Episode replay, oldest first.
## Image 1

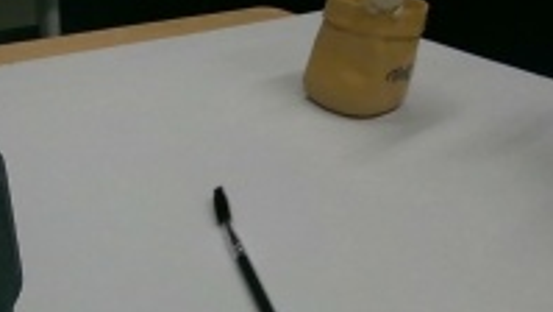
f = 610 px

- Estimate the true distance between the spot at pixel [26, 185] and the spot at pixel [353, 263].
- 0.175m
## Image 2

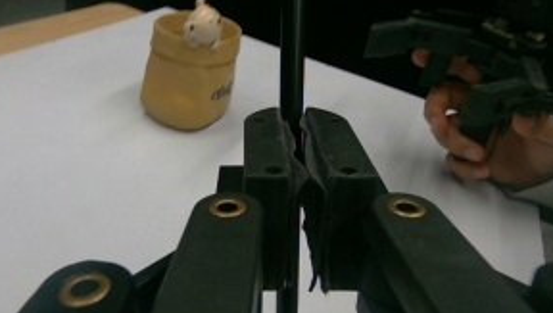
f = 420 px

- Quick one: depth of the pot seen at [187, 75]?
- 0.327m
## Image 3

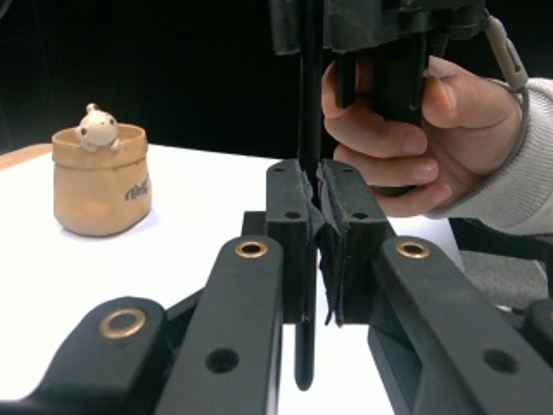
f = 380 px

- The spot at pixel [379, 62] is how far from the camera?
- 0.179m
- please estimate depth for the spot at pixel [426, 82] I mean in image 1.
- 0.541m
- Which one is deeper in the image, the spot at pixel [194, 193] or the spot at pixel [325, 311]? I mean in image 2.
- the spot at pixel [194, 193]
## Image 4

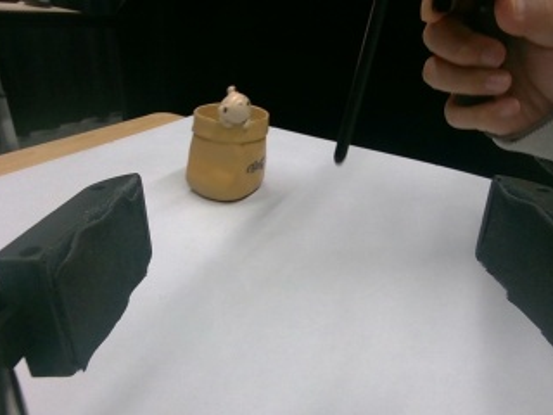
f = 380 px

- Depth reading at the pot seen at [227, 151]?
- 0.346m
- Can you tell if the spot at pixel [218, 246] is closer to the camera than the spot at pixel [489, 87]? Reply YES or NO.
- NO
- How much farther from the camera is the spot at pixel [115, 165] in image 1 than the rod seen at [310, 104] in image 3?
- 0.241m
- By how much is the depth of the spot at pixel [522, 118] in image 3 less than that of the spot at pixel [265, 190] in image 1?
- 0.142m
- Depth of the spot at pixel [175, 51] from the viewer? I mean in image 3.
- 0.927m
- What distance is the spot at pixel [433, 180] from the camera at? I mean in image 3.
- 0.187m
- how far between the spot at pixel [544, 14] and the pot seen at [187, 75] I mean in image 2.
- 0.255m
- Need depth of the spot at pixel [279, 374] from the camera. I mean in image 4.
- 0.208m
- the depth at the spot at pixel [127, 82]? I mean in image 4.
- 1.460m
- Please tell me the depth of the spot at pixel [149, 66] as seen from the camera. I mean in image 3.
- 0.982m
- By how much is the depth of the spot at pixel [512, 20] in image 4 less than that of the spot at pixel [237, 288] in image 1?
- 0.079m
